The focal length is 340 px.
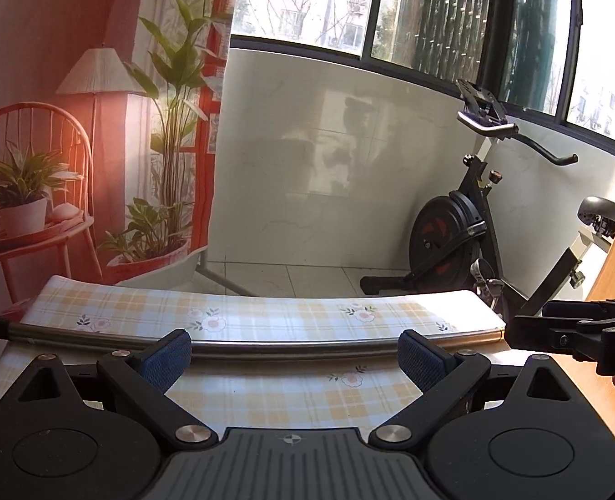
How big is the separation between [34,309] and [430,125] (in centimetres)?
165.2

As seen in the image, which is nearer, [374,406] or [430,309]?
[374,406]

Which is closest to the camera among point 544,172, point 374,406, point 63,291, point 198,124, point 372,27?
point 374,406

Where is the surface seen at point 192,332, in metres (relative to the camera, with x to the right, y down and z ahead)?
(-0.173, 0.124, 0.484)

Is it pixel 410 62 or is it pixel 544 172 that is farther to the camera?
pixel 410 62

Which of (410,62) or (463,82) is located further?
(410,62)

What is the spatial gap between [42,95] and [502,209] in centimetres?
171.8

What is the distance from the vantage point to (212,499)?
42 mm

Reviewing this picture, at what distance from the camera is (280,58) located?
1.227m

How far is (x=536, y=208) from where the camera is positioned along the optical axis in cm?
119.9

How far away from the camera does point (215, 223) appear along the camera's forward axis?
1.490 meters

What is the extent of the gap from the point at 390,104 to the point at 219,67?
2.595 ft

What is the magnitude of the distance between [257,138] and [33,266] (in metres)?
0.991

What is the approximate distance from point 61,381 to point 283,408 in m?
0.367

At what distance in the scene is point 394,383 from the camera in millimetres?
462

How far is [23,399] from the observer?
0.059 metres

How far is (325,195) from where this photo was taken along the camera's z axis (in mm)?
1570

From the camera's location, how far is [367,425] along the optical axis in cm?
38.9

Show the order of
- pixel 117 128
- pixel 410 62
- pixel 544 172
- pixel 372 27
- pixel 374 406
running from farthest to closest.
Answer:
pixel 410 62
pixel 372 27
pixel 544 172
pixel 117 128
pixel 374 406

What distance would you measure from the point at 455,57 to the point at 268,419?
6.352ft

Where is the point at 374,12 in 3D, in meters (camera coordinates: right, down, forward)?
(0.329, -1.120, 1.300)

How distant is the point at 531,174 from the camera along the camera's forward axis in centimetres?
121.9

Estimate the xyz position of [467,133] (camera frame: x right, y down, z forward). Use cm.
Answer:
(82.3, -59.5, 153.1)
